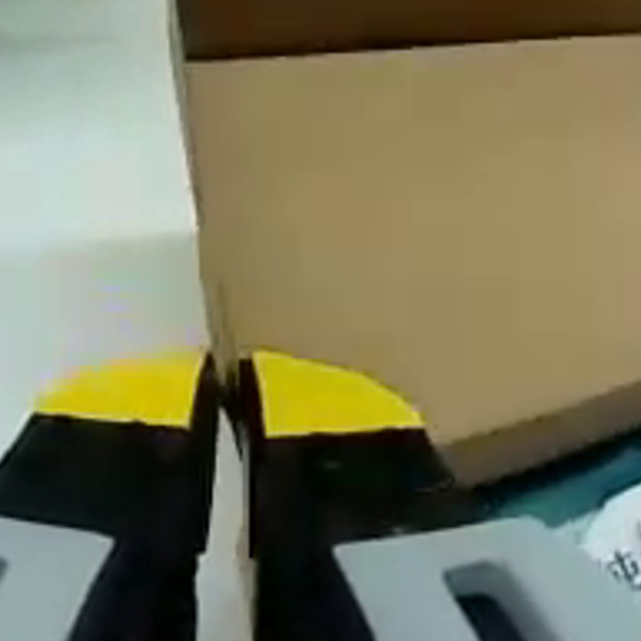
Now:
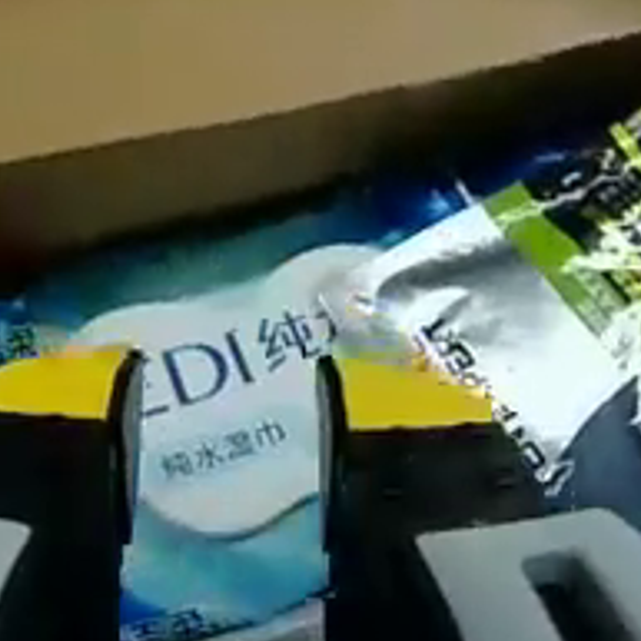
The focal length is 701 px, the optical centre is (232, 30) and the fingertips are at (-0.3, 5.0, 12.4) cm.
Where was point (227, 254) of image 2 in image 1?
[555, 498]
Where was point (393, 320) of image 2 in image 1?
out of view
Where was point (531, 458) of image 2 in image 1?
out of view
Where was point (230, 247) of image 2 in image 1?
[559, 491]
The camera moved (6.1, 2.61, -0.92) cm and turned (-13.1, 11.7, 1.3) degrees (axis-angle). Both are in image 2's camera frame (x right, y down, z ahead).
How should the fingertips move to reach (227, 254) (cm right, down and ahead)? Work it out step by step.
In image 1: (555, 498)
Lens distortion: too large to triangulate
Estimated depth ~ 20.1 cm
Right of the camera ~ -0.1 cm
Down from the camera ~ 6.6 cm
Offset = (right, down, depth) - fingertips = (-0.1, 6.6, 20.1) - (-0.3, 5.0, 12.4) = (0.2, 1.6, 7.7) cm
Would closing now pinch that exact spot? no
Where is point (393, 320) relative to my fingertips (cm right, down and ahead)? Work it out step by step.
In image 1: out of view, so can't triangulate
Estimated depth ~ 18.7 cm
Right of the camera ~ 4.7 cm
Down from the camera ~ 8.4 cm
Offset = (right, down, depth) - fingertips = (4.7, 8.4, 18.7) - (-0.3, 5.0, 12.4) = (5.0, 3.4, 6.3) cm
Would closing now pinch that exact spot? no
